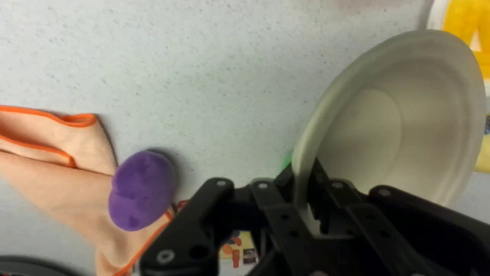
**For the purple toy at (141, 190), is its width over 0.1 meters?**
No

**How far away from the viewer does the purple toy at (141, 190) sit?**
29.7 centimeters, roughly.

